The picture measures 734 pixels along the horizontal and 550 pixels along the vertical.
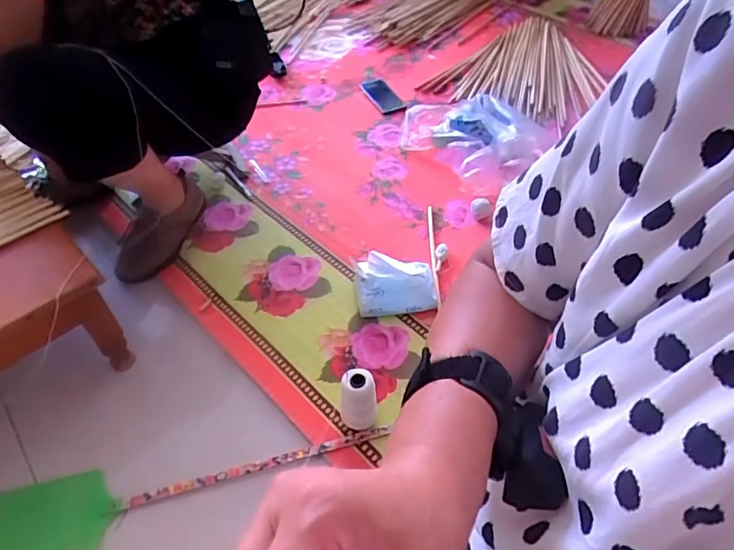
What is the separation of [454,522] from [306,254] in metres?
0.83

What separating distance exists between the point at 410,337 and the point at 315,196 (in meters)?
0.39

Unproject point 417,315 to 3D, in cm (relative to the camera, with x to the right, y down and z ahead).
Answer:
(8.9, 7.1, 92.4)

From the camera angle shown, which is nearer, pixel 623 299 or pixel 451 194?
pixel 623 299

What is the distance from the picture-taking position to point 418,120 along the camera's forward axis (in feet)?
4.03

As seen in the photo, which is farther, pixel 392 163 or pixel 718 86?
pixel 392 163

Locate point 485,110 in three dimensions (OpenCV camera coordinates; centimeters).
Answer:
(29.3, -40.8, 128.9)

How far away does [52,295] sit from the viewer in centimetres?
69.9

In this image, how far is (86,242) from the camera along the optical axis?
108.1 cm

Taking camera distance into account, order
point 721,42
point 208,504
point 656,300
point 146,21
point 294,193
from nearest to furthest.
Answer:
point 721,42, point 656,300, point 208,504, point 146,21, point 294,193

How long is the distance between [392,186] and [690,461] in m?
0.99

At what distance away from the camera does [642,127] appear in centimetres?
24.8

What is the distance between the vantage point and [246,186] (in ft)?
3.72

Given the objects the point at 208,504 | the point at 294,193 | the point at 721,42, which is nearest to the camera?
the point at 721,42

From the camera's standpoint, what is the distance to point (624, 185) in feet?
0.86

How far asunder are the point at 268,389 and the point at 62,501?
1.031 feet

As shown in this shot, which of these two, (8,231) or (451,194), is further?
(451,194)

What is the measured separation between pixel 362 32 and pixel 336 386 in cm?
111.4

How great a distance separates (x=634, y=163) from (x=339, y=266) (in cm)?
77.6

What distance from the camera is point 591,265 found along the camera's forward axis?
0.872 ft

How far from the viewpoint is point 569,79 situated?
60.49 inches

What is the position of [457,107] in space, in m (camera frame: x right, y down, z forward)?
(0.223, -0.412, 1.281)

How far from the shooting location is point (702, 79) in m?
0.21
